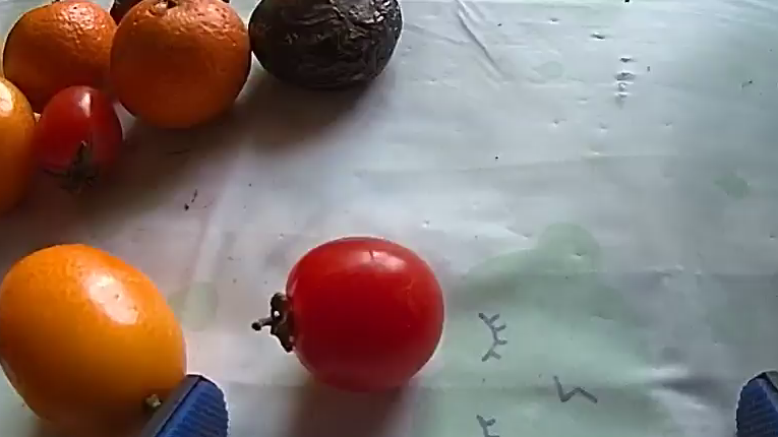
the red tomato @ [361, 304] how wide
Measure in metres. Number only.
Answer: 0.028
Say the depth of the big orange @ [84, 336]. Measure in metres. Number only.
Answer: 0.088
